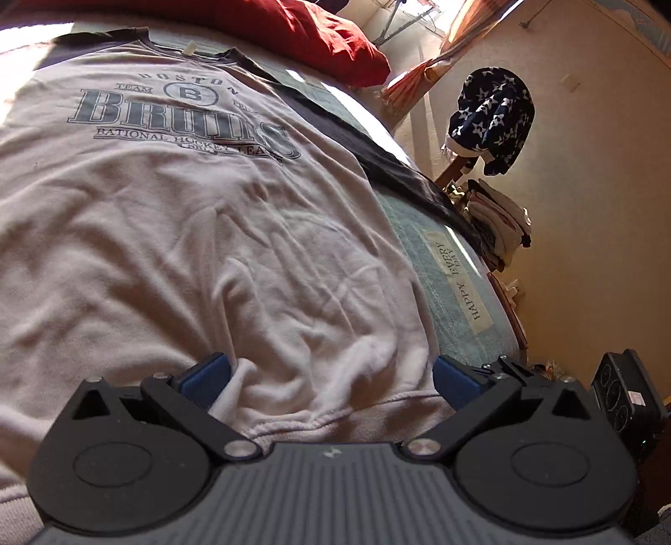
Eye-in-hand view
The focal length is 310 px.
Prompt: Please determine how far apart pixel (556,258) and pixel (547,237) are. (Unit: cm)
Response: ~11 centimeters

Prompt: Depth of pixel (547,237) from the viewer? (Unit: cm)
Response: ~121 centimeters

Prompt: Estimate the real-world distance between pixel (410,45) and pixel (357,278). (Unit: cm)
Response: ~237 centimeters

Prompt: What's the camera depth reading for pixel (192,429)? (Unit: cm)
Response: ~6 centimeters

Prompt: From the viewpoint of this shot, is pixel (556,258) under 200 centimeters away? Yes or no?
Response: yes

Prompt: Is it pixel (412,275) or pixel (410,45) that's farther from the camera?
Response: pixel (410,45)

